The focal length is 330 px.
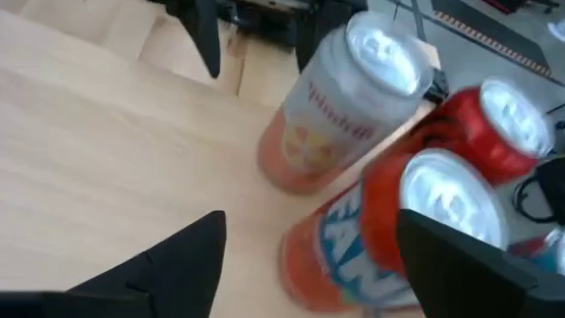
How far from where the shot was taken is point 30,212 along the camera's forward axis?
17.6cm

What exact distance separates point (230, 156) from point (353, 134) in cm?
10.0

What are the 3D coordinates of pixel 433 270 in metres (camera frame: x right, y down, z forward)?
(0.039, 0.029, 0.084)

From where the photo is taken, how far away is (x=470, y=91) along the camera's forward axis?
7.71 inches

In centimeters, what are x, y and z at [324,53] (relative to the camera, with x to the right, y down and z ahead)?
(2.1, -5.4, 17.0)

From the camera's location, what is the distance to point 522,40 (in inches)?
121.48

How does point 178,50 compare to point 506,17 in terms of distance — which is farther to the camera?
point 506,17

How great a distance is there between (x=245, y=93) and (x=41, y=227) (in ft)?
1.06

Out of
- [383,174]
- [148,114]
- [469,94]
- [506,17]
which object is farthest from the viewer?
[506,17]

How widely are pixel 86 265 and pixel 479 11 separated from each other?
12.112 feet

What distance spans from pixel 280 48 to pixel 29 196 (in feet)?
1.41

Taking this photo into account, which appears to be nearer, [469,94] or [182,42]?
[469,94]

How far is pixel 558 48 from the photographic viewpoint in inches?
131.59

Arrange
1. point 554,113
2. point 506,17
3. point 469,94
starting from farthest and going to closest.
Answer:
1. point 506,17
2. point 554,113
3. point 469,94

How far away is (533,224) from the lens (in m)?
1.91

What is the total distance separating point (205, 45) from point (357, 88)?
12.9 centimetres

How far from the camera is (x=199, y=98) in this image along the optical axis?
25.5 centimetres

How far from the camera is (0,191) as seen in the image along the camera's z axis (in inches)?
6.90

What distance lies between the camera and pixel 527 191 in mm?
2016

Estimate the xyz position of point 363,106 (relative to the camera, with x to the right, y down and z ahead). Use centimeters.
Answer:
(4.1, -2.6, 16.4)

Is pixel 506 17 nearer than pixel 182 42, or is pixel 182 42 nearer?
pixel 182 42

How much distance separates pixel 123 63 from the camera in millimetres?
245

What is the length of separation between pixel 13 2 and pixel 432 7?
2939mm
